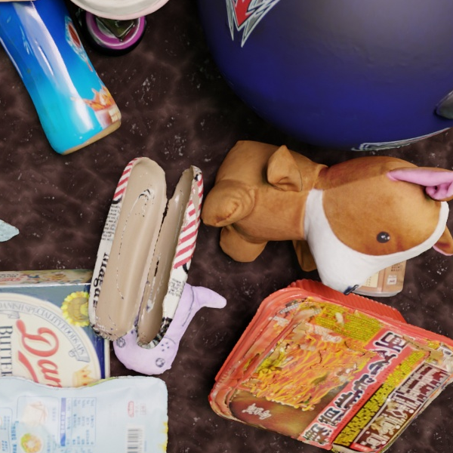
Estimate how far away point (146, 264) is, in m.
0.56
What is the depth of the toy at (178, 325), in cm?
63.9
